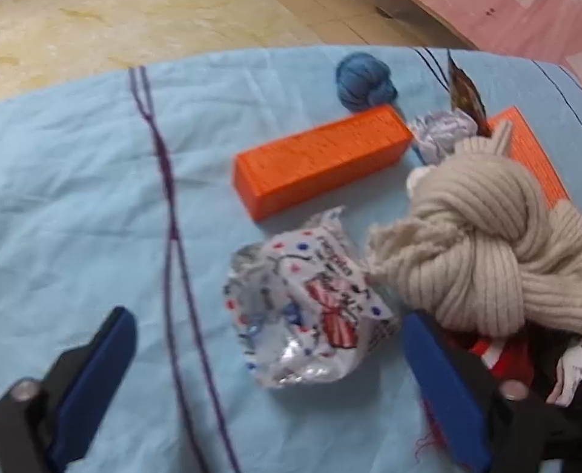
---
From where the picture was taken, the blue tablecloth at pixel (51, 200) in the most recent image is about 153mm away.
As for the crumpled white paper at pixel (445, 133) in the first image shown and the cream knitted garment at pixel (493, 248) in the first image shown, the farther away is the crumpled white paper.
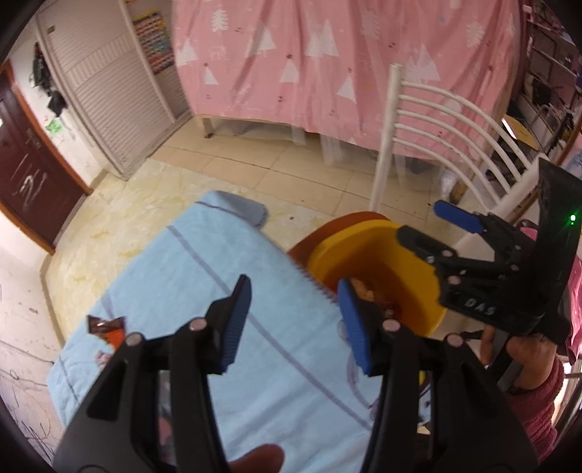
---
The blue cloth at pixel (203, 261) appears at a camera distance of 259mm.
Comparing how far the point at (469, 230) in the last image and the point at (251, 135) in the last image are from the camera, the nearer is the point at (469, 230) in the last image.
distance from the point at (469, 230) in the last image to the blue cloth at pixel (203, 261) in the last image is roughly 299mm
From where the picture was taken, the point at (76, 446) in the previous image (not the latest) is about 65mm away.
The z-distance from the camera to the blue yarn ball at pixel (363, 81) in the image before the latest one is 192mm.
